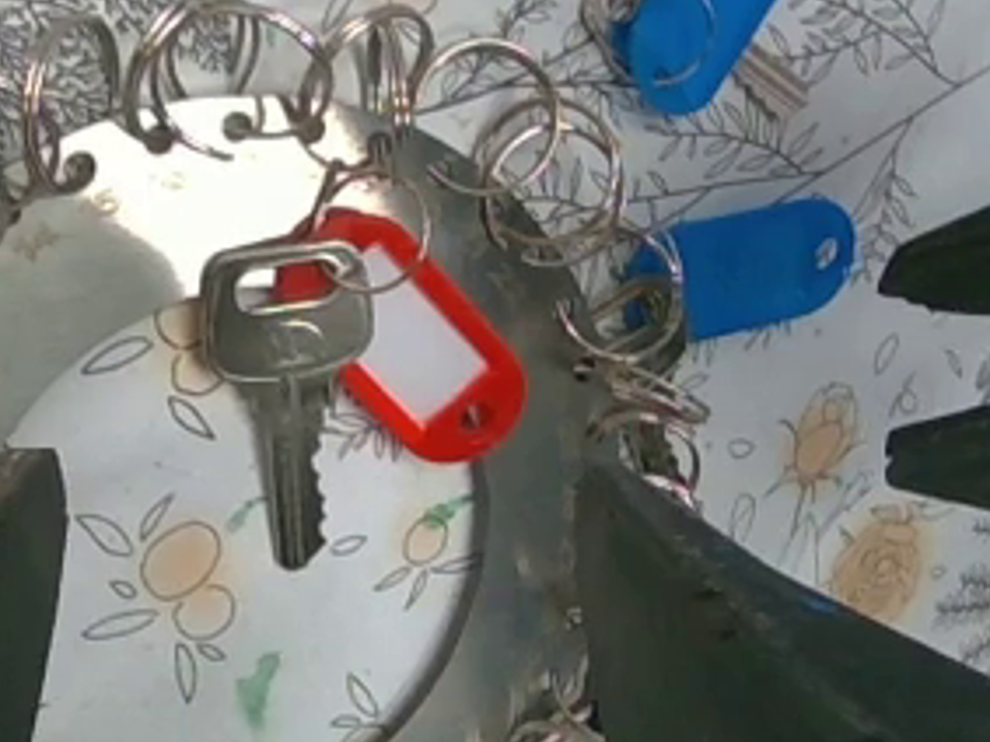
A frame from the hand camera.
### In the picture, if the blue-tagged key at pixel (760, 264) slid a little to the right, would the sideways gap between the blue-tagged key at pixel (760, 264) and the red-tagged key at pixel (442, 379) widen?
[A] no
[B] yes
[B]

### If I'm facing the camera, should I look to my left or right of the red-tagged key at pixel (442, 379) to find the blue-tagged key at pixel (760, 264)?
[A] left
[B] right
[A]

